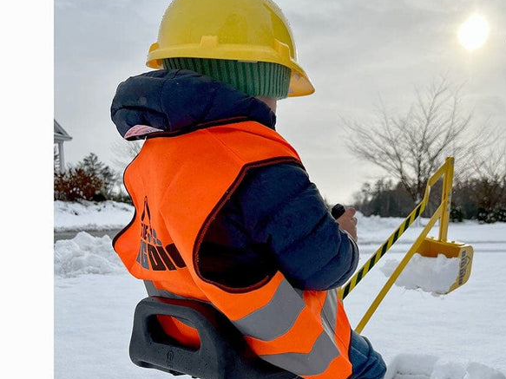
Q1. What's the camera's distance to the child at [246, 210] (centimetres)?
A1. 105.8

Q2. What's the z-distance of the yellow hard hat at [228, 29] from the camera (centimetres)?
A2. 110.6

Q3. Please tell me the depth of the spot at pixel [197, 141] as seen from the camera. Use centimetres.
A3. 105.3

